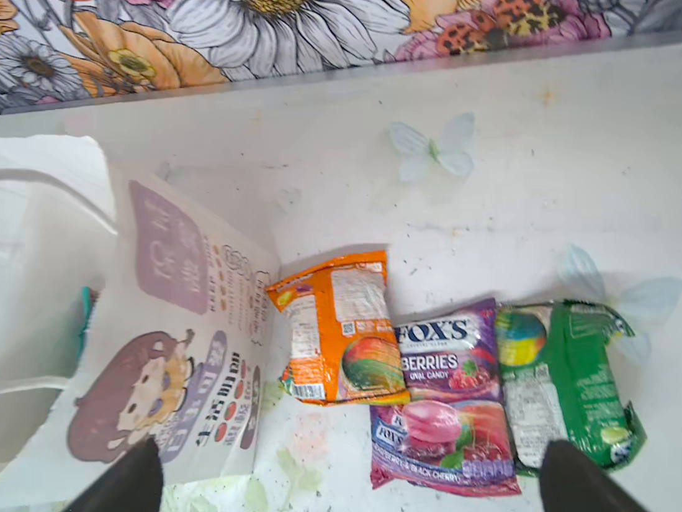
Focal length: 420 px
Looking through the back of a transparency of this image, is the teal snack packet at (551, 339) on the right or left of the orange packet at (344, 357)?

Left.

Rotating the image by a full turn, which half holds the teal snack packet at (551, 339), left or right?

Right.

Pushing the paper bag at (137, 251) from its right side in the image, would it travel toward the middle or the edge of the photo?

The edge.

